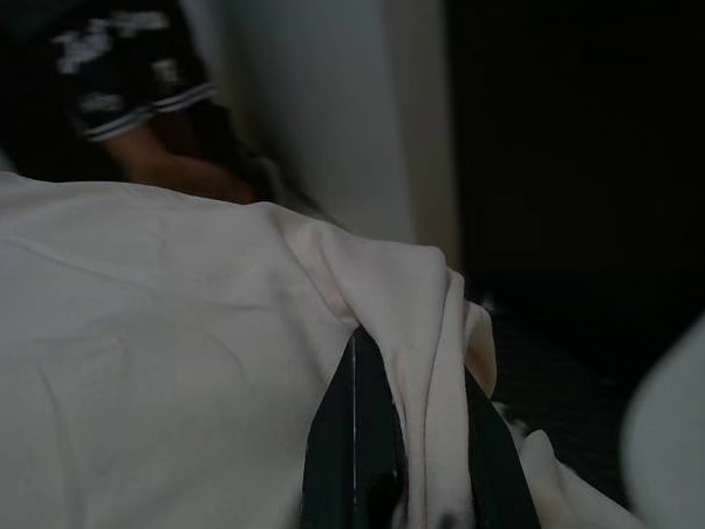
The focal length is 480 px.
Query: Which is nearer in depth, the spot at pixel [116, 52] or the spot at pixel [13, 478]?
Result: The spot at pixel [13, 478].
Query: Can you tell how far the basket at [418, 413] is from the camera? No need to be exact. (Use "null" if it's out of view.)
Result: null
Query: What's the distance to the cloth at [430, 328] from the camera position? No need to be exact. (Use "null" if it's out of view.)
Result: 9 centimetres.
Query: Which one is deeper in the image, the spot at pixel [76, 123] or the spot at pixel [183, 234]?
Result: The spot at pixel [76, 123].
